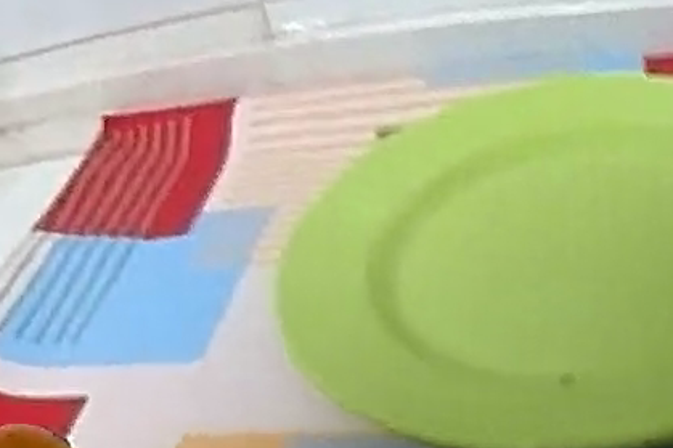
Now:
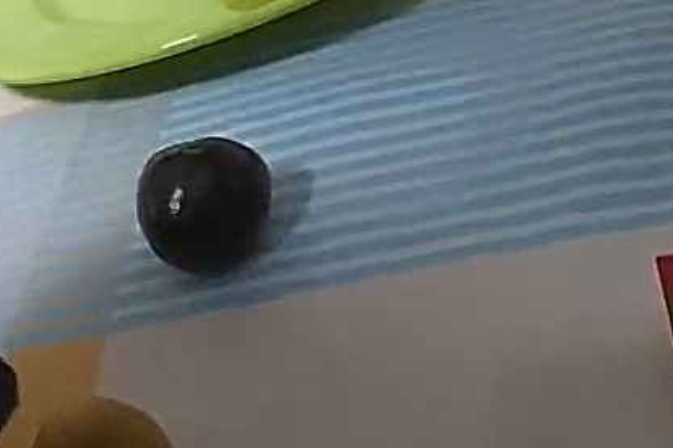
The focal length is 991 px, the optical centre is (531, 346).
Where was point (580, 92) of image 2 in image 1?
out of view
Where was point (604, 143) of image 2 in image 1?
out of view
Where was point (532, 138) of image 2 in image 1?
out of view
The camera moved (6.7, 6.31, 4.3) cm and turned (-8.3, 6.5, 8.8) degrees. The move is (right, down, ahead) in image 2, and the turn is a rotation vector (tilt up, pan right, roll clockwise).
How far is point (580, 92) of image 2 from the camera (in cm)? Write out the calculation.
In image 1: out of view, so can't triangulate
Estimated depth ≈ 21.3 cm
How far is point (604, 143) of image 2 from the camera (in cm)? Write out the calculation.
In image 1: out of view, so can't triangulate
Estimated depth ≈ 20.0 cm
